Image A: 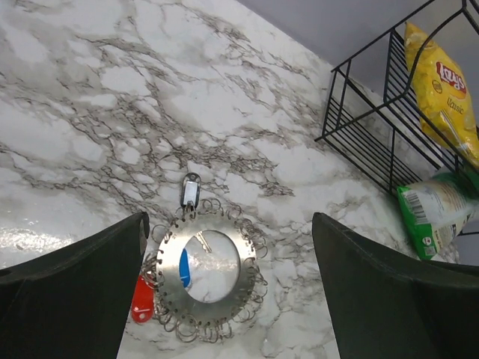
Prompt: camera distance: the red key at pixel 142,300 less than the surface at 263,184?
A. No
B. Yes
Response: B

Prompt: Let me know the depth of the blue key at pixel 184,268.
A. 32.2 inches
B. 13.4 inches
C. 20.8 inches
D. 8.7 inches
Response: B

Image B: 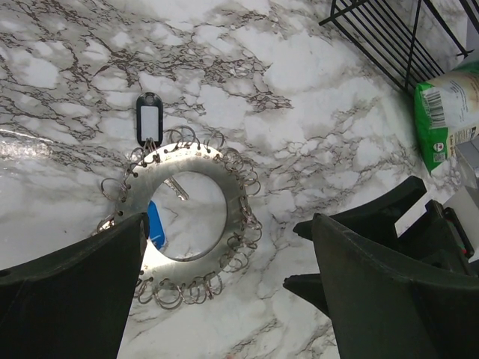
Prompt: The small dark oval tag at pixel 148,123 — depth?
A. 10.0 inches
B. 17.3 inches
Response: A

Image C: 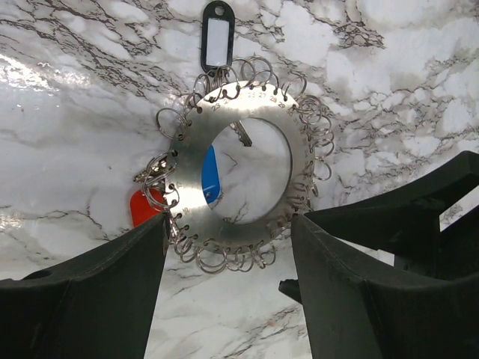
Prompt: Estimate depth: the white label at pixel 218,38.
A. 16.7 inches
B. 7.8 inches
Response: B

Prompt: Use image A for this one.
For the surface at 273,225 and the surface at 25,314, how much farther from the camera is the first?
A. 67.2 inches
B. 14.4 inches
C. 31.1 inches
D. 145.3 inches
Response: B

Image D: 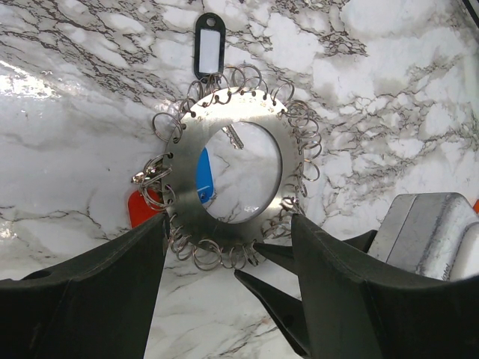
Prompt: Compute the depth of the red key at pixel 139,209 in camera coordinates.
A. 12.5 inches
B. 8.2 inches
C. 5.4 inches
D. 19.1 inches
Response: B

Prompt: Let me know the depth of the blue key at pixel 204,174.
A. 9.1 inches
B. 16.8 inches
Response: A

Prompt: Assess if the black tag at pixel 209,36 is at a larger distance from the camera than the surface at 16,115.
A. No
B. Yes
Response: B

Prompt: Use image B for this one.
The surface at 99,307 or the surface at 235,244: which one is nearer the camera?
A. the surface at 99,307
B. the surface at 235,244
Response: A

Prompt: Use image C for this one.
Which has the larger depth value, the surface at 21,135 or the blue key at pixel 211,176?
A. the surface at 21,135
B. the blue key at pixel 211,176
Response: B

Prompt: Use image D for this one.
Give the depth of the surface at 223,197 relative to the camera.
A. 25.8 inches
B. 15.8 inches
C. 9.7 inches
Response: C

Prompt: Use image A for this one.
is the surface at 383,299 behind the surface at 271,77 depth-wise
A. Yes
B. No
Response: B

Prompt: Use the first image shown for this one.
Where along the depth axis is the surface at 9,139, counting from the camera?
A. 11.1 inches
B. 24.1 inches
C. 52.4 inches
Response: A

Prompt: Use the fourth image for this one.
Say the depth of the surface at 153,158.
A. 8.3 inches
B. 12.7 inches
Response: A

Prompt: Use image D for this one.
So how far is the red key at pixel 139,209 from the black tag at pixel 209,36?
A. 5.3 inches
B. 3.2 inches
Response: A

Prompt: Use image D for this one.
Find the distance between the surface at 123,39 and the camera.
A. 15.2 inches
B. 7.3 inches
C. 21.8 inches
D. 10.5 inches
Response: B

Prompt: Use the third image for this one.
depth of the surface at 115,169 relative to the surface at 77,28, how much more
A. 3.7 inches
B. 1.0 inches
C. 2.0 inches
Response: B

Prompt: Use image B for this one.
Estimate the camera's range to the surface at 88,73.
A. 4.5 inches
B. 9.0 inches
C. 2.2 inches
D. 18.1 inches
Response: B

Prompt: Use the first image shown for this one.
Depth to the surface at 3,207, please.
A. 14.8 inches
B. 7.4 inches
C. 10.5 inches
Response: C

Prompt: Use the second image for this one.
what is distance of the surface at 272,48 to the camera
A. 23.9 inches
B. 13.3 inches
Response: B

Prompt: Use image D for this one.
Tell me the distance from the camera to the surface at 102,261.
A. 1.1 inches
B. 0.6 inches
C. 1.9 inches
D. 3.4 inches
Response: D

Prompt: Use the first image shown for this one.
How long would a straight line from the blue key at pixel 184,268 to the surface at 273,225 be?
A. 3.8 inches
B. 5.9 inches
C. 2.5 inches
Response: B

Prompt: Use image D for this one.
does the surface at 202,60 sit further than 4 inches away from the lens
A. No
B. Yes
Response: B

